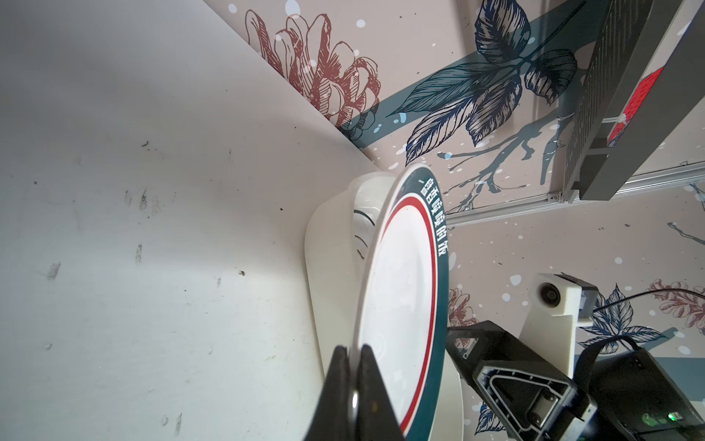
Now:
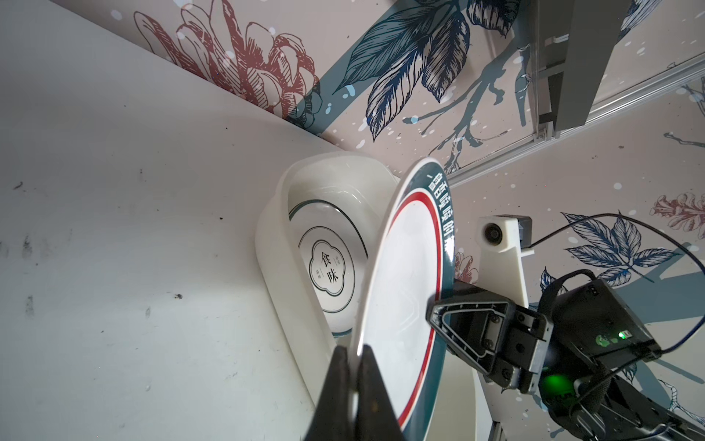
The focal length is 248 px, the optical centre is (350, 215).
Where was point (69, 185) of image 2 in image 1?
[179, 152]
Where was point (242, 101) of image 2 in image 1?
[309, 105]
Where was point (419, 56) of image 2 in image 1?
[471, 103]
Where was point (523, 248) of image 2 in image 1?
moved
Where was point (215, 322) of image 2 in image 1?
[265, 304]
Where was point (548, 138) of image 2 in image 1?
[561, 201]
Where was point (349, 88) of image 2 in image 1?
[402, 115]
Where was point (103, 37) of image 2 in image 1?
[219, 25]
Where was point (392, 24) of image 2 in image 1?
[459, 71]
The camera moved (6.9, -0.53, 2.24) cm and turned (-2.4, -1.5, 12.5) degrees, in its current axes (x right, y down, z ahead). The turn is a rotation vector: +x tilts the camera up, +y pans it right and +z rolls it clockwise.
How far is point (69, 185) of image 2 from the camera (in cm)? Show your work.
Match in image 1: (179, 152)
Lens distortion: small
Corrected for the turn = (179, 152) rotated by (2.4, 1.5, -12.5) degrees = (176, 180)
Parallax in x = 176 - 69 = 107 px
Pixels from centre = 176 - 350 = -174 px
Depth = (focal length * move right - pixels from centre * move ahead) / parallax = (248 * 6.9 - (-174) * 2.24) / 107 = (1711.2 - (-389.76)) / 107 = 2100.96 / 107 = 19.6 cm
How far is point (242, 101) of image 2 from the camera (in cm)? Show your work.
Match in image 1: (309, 105)
Lens distortion: small, but non-square pixels can throw off triangulation
Depth by eye ≈ 36.6 cm
